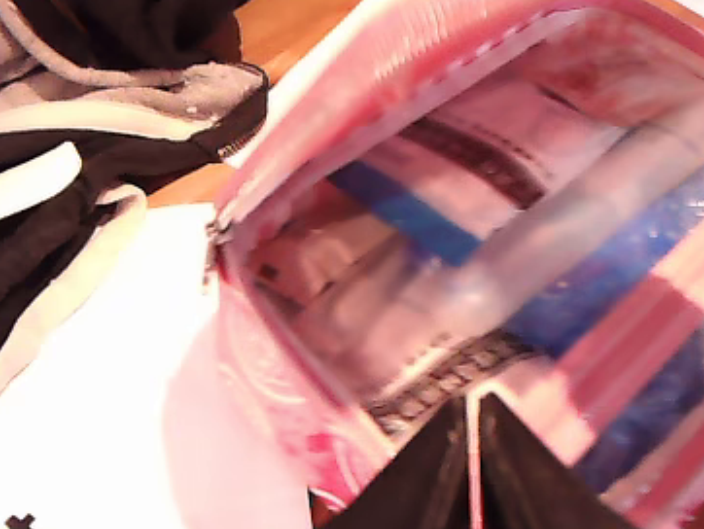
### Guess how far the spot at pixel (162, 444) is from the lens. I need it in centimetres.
approx. 36.3 centimetres

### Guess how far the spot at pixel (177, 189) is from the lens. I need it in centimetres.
approx. 43.9 centimetres

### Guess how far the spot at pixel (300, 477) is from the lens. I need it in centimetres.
approx. 35.4 centimetres

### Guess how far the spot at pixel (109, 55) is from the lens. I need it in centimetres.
approx. 43.7 centimetres

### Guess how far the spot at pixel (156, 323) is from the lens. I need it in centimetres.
approx. 39.4 centimetres

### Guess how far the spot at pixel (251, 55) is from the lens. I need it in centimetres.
approx. 49.7 centimetres

